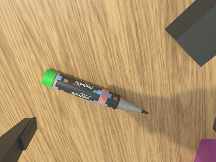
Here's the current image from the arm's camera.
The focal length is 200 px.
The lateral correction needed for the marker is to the left.
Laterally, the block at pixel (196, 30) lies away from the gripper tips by 0.055 m right.
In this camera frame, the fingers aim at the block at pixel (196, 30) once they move up.
